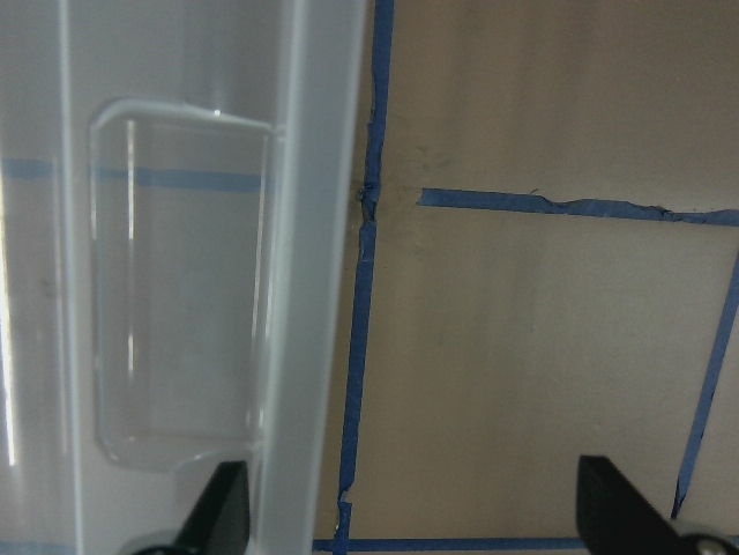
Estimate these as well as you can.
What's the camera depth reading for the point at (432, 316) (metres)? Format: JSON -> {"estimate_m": 0.326}
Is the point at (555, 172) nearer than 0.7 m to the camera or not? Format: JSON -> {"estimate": true}
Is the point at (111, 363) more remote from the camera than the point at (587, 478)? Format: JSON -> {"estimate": true}
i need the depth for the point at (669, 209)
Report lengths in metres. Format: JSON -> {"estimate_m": 0.323}
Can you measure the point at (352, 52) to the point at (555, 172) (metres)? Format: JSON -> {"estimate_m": 0.134}
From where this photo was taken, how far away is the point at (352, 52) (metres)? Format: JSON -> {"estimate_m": 0.282}
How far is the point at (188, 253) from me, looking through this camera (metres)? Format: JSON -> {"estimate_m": 0.301}
